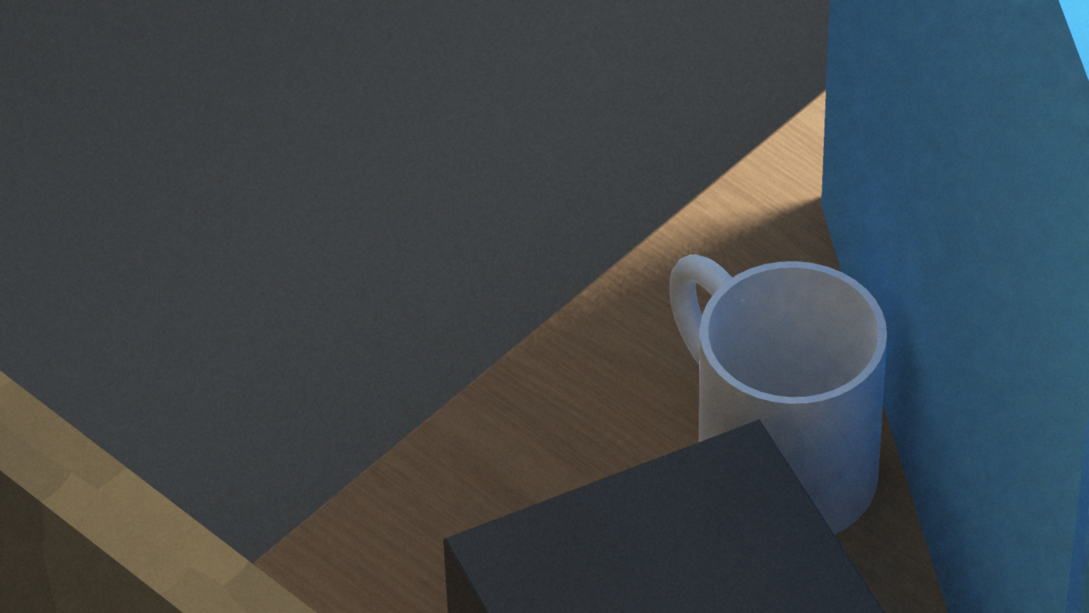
| the mug at (792,355) range from camera | 5.3 feet |
| the surface at (809,96)–the mug at (792,355) distance | 3.3 feet |
| lens-to-surface at (518,210) distance | 8.4 feet |
| depth of the surface at (915,387) | 5.2 feet |
| camera depth of the surface at (332,586) | 5.2 feet |
| extra camera distance the surface at (809,96) compared to the surface at (900,229) | 3.4 feet |
| the surface at (1041,344) z-depth | 4.5 feet |
| the surface at (952,404) camera distance | 5.0 feet |
